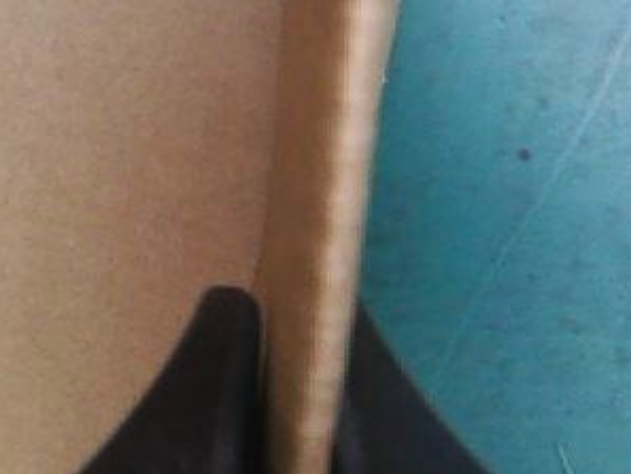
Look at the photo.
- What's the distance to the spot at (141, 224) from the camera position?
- 7.2 inches.
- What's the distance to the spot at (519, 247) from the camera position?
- 7.3 inches.
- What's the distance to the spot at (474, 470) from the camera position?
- 3.4 inches.
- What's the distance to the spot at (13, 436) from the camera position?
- 7.6 inches.
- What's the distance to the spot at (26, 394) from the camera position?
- 7.6 inches.
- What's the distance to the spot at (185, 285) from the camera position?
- 7.3 inches.
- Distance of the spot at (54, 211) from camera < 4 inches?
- No.
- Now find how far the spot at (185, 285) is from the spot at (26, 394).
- 1.4 inches.
